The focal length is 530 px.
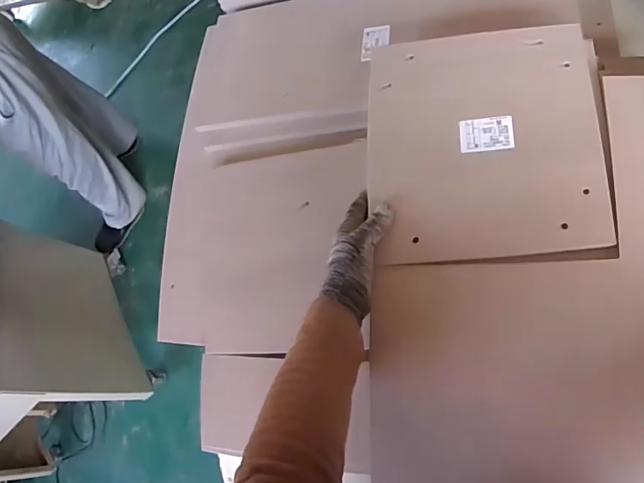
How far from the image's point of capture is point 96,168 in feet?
5.184

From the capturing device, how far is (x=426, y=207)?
569 millimetres

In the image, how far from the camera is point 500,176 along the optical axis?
1.783 feet

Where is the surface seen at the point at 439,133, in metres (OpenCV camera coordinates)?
(0.132, -0.123, 0.581)

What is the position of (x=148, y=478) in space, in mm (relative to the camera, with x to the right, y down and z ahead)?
(-690, 841, 1725)

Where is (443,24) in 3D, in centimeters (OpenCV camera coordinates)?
(16.7, -32.3, 72.3)

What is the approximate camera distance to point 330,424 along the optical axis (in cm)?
43.8

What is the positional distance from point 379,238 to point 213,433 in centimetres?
40.3

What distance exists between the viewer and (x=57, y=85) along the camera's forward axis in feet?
4.796

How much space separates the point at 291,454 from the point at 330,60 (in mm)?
568

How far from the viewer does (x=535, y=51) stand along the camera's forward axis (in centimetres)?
55.7

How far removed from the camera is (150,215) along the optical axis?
1.967 meters

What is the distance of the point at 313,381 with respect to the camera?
44.5 cm

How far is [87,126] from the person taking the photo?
61.92 inches
